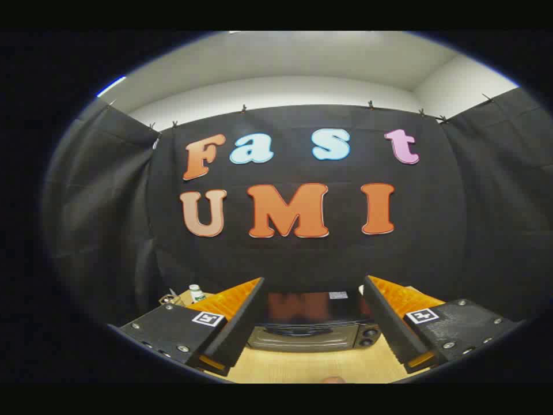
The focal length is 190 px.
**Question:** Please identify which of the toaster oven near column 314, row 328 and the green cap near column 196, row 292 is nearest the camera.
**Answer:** The toaster oven

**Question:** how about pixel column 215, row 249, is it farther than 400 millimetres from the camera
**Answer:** Yes

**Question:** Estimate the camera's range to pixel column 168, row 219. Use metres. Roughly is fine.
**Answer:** 1.10 metres

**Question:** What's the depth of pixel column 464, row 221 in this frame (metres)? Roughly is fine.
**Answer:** 0.68 metres

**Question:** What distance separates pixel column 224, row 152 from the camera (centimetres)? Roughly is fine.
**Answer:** 104 centimetres

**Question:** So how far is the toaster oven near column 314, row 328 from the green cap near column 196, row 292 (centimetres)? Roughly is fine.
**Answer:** 47 centimetres

